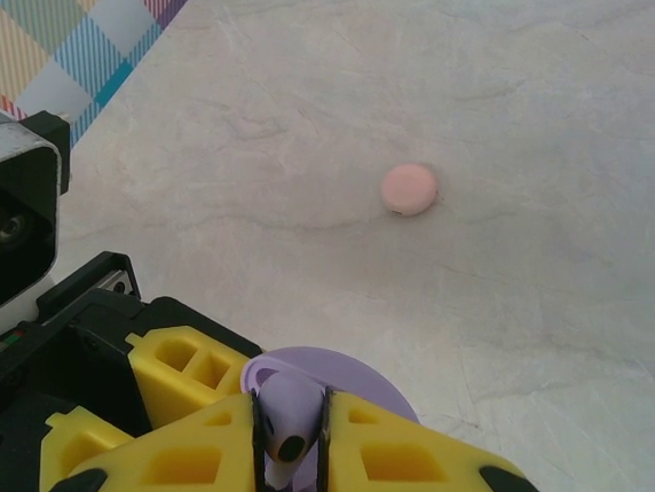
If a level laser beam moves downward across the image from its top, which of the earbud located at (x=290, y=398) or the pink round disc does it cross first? The pink round disc.
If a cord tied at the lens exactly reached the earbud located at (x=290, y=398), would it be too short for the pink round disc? Yes.
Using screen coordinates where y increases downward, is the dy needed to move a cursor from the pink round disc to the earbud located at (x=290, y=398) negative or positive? Positive.
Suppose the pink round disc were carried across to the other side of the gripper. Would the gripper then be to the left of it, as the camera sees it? No.
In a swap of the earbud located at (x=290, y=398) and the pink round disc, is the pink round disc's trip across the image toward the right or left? Left.
